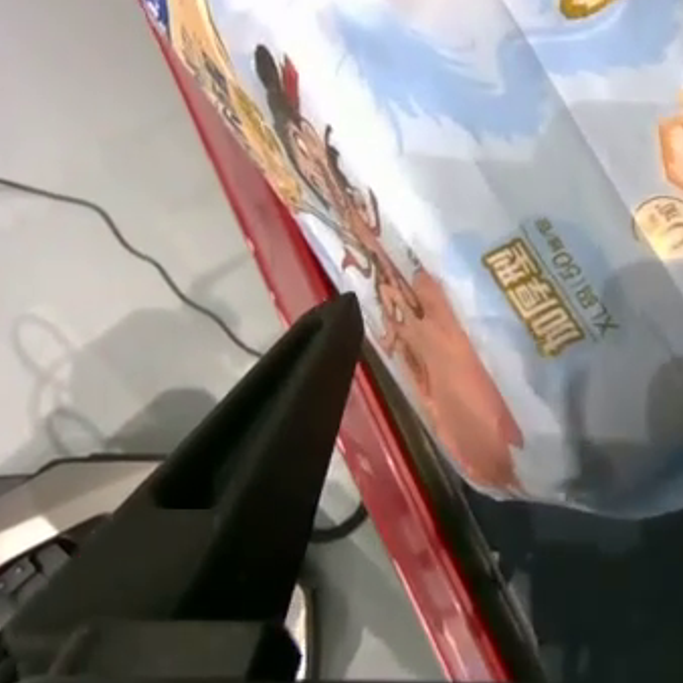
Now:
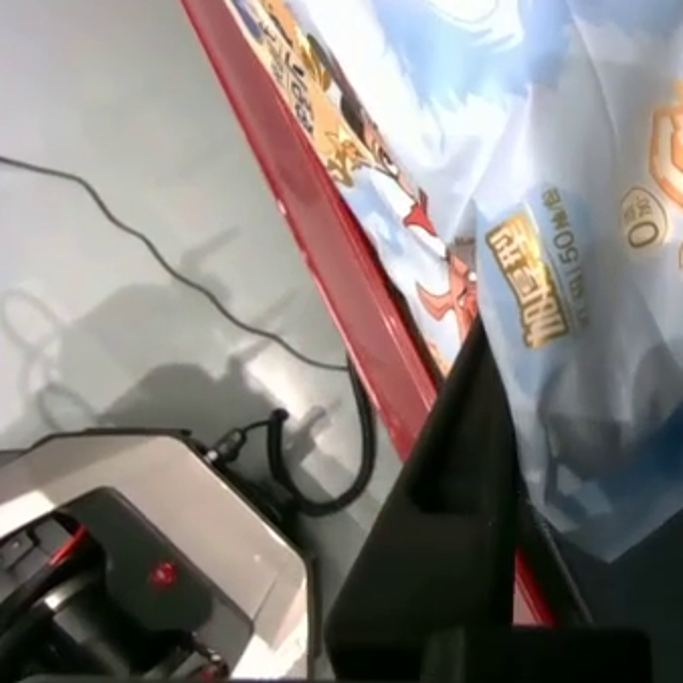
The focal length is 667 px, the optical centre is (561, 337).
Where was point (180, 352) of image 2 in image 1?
[188, 377]
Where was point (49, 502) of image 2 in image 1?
[52, 527]
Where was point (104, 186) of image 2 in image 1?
[117, 213]
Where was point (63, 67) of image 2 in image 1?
[81, 97]
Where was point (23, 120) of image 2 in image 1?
[41, 148]
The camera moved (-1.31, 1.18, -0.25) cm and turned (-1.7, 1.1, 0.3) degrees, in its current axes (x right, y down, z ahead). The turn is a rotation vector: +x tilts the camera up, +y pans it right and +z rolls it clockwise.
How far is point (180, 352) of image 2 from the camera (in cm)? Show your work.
Match in image 1: (188, 377)
Lens distortion: small
Corrected for the turn = (188, 377) rotated by (1.7, -1.1, -0.3) degrees = (172, 360)
Disparity in x = 172 - 180 = -8 px, too small to triangulate
Depth by eye ~ 106.7 cm
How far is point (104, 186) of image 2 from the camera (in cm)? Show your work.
Match in image 1: (117, 213)
Lens distortion: small
Corrected for the turn = (117, 213) rotated by (1.7, -1.1, -0.3) degrees = (95, 193)
Disparity in x = 95 - 104 = -9 px, too small to triangulate
Depth by eye ~ 107.7 cm
